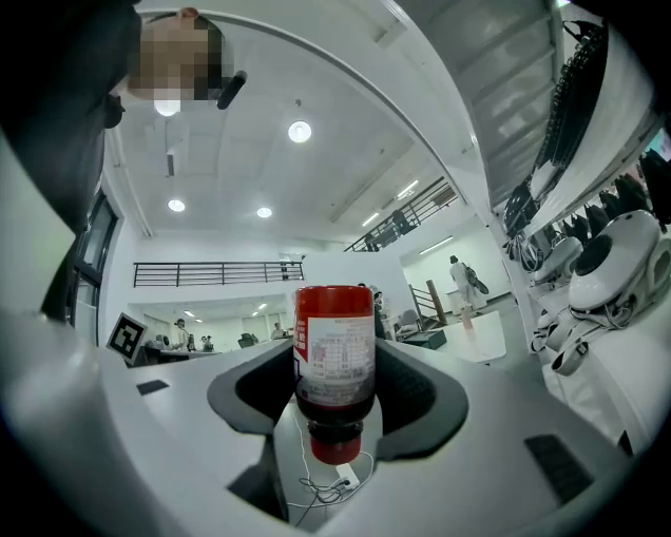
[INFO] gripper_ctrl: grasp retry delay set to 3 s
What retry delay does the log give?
3 s
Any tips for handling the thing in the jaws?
Grip firmly but don't squeeze too hard, and turn it upright before opening.
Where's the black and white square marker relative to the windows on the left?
It's next to the windows, just to their right.
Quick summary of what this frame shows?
A fisheye wrist view of a dark bottle with a red cap, held upside down between gripper jaws in a bright white room with a railed upper level and people in the background.
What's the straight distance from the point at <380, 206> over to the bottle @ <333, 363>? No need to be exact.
It comes to 8.8 m.
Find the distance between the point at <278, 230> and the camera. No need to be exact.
The depth is 7.4 m.
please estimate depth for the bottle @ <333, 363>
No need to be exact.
Its depth is about 0.1 m.
